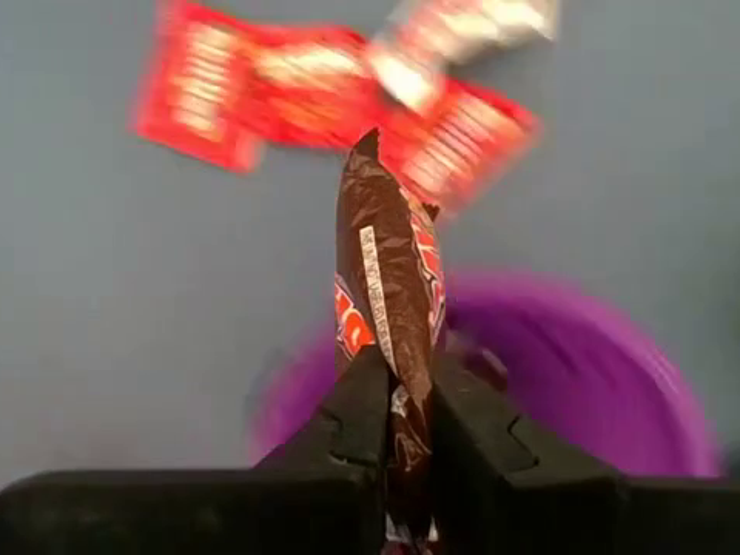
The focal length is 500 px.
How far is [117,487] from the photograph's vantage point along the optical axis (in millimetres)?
34

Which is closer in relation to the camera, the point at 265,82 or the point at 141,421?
the point at 265,82

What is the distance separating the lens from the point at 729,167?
0.931 ft

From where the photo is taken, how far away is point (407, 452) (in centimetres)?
8.2

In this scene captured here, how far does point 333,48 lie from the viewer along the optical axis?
28.2 cm

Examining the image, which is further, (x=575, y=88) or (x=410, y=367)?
(x=575, y=88)

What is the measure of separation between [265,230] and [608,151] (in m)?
0.206

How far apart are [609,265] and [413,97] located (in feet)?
0.491

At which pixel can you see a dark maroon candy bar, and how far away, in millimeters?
(387, 253), 104 millimeters

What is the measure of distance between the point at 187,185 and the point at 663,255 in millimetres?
287

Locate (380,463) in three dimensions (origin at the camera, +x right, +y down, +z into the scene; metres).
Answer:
(0.001, 0.023, 0.062)

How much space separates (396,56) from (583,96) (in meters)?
0.110

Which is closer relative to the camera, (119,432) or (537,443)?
(537,443)

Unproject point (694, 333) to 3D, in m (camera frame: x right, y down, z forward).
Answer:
(0.191, 0.033, 0.294)

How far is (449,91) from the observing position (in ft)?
0.877

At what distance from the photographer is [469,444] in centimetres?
6.9

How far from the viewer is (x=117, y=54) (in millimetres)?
300

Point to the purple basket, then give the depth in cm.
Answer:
(591, 378), 25.8 cm

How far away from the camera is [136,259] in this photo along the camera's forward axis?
1.020 feet
